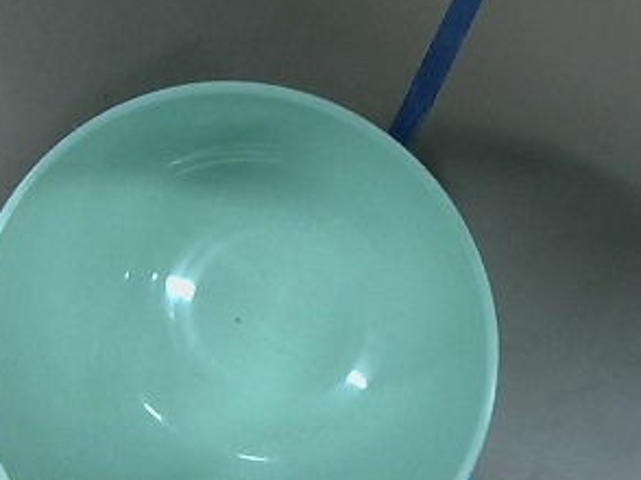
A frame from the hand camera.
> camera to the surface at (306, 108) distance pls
The surface at (306, 108) sits about 29.3 cm away.
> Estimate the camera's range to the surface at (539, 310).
Somewhere near 36.6 cm.
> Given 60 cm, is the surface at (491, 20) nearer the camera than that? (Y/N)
Y
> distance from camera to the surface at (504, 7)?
I'd say 35.5 cm.
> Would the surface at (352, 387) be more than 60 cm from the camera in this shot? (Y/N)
N
